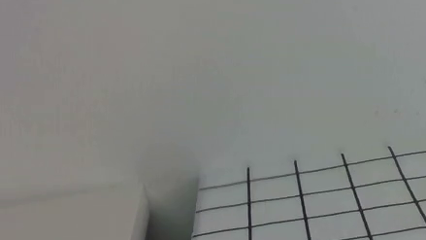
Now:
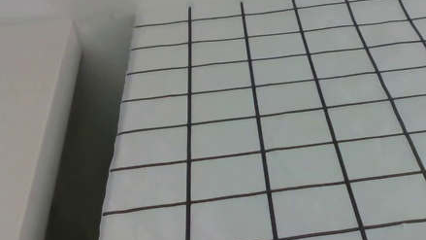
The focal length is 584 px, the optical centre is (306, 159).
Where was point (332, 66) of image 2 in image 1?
[383, 220]
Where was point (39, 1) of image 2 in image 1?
[114, 170]
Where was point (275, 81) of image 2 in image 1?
[330, 238]
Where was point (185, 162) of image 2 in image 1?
out of view
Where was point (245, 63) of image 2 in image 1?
[301, 221]
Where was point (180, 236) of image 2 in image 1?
out of view
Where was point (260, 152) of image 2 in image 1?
out of view
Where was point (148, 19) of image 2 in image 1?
[211, 181]
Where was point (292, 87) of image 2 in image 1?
out of view
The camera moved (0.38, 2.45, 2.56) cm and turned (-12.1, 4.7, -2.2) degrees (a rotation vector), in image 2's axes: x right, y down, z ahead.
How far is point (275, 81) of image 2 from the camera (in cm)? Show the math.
Match in image 1: (330, 238)
Lens distortion: small
Corrected for the turn = (330, 238) rotated by (12.1, -4.7, 2.2) degrees = (281, 114)
Shift in y = 114 - 81 = 33 px
Pixels from centre = 114 - 159 = -45 px
Depth = (focal length * move down - pixels from centre * move ahead) / shift = (584 * 2.45 - (-45) * 2.56) / 33 = (1430.8 - (-115.2)) / 33 = 1546 / 33 = 46.8 cm
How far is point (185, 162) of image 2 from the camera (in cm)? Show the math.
Match in image 1: out of view, so can't triangulate
Depth by eye: about 39.1 cm
